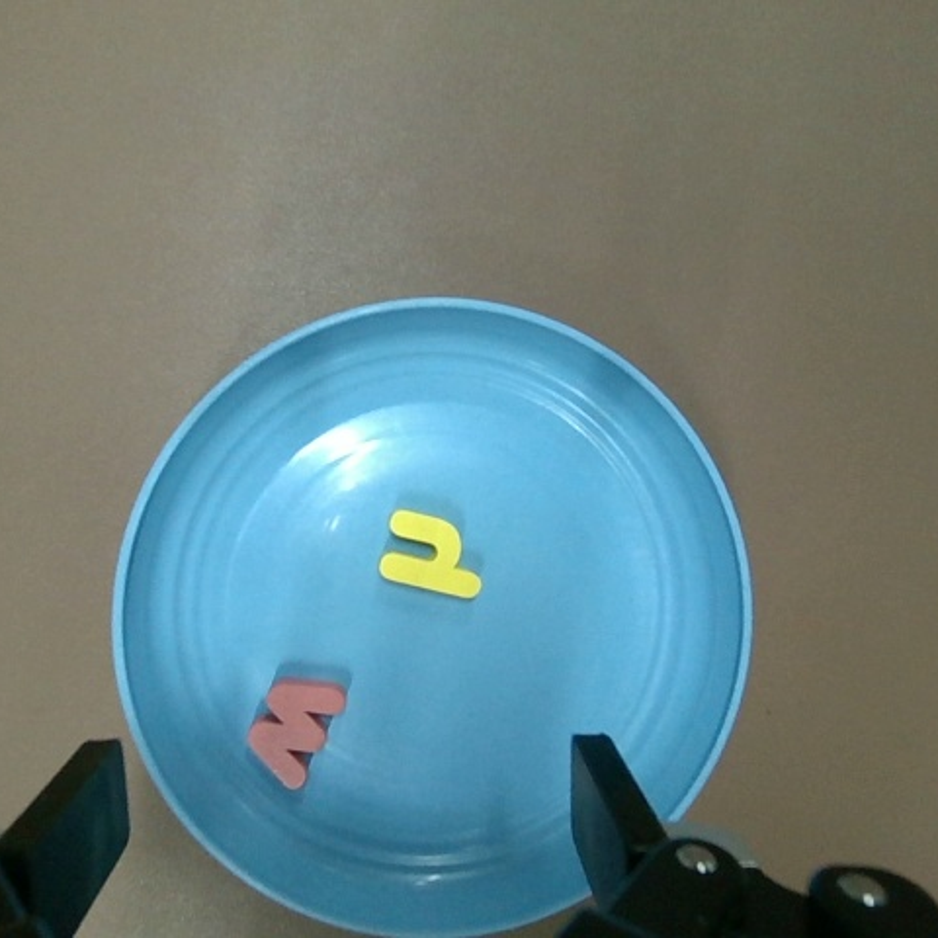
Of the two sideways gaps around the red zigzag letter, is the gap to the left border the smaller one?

yes

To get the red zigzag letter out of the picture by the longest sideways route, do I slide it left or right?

right

